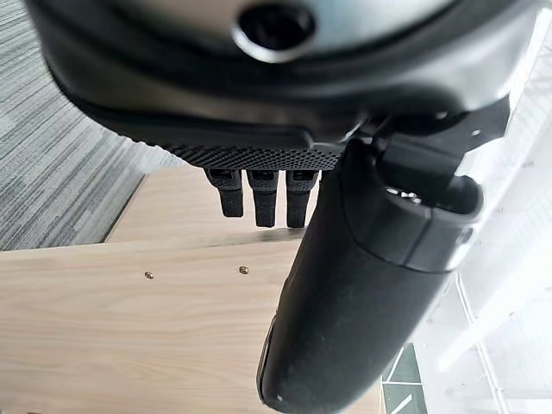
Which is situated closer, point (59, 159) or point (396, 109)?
point (396, 109)

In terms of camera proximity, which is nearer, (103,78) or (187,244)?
(103,78)

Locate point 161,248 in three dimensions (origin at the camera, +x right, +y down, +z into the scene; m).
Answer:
(-0.106, 0.025, 0.218)

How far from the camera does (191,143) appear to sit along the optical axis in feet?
0.200

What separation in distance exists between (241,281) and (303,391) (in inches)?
6.24

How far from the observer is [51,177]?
714 millimetres

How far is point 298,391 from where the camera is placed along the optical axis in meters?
0.073

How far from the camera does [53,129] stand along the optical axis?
2.402ft

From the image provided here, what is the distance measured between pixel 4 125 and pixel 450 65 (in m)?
0.935

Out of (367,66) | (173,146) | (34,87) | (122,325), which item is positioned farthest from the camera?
(34,87)

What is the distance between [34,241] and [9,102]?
34.8 centimetres

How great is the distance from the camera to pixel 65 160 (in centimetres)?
75.4

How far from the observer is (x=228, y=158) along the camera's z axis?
0.088 metres

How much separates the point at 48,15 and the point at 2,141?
2.870ft

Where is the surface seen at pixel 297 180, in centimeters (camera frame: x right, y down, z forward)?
(0.5, -2.0, 13.6)

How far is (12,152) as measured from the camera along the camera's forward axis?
2.061 feet

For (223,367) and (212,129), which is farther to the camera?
(223,367)

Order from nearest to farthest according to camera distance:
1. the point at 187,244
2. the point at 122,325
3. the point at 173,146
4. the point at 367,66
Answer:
the point at 367,66
the point at 173,146
the point at 187,244
the point at 122,325

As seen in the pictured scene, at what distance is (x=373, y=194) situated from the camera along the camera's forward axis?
5.0 centimetres

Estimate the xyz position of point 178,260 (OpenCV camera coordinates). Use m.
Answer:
(-0.093, 0.035, 0.220)

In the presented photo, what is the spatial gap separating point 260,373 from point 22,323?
1.305 ft

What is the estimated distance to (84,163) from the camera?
811mm
